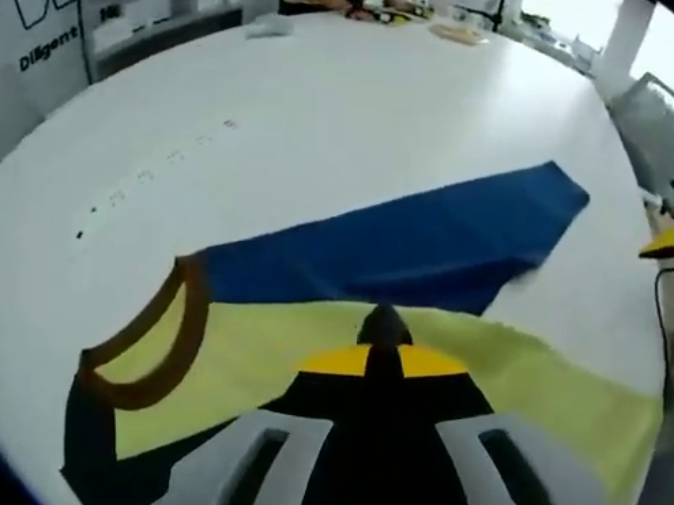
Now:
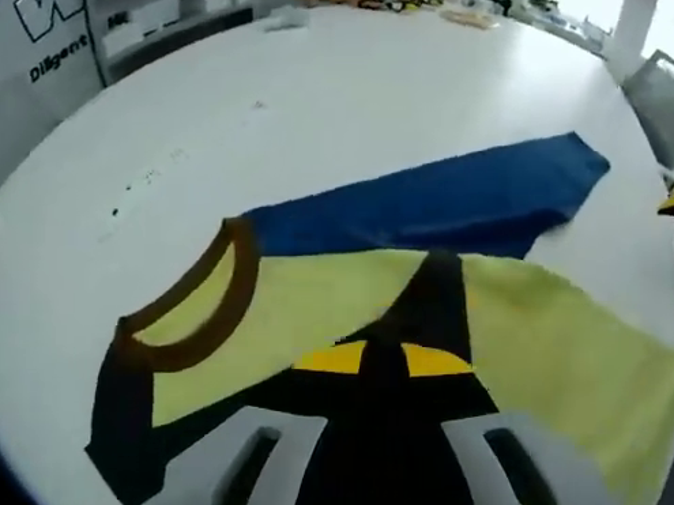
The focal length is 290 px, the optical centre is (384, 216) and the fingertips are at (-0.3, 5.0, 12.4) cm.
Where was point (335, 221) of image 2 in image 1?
[290, 264]
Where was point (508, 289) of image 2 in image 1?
[464, 346]
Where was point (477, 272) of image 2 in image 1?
[429, 328]
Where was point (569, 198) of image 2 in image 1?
[543, 237]
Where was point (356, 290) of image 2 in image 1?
[305, 341]
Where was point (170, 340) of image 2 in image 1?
[128, 380]
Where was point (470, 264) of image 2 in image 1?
[422, 319]
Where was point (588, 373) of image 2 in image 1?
[557, 423]
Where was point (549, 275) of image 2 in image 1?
[508, 332]
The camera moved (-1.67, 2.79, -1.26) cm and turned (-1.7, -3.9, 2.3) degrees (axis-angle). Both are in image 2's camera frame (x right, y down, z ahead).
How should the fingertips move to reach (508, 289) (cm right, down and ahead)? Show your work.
In image 1: (464, 346)
Lens distortion: too large to triangulate
Depth ≈ 18.2 cm
Right of the camera ≈ 8.6 cm
Down from the camera ≈ 5.0 cm
Offset = (right, down, depth) - fingertips = (8.6, 5.0, 18.2) - (-0.3, 5.0, 12.4) = (8.9, 0.0, 5.8) cm
Between the fingers? no
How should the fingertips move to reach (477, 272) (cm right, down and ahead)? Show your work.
In image 1: (429, 328)
Lens distortion: too large to triangulate
Depth ≈ 18.8 cm
Right of the camera ≈ 6.3 cm
Down from the camera ≈ 3.9 cm
Offset = (right, down, depth) - fingertips = (6.3, 3.9, 18.8) - (-0.3, 5.0, 12.4) = (6.6, -1.1, 6.4) cm
Between the fingers? no
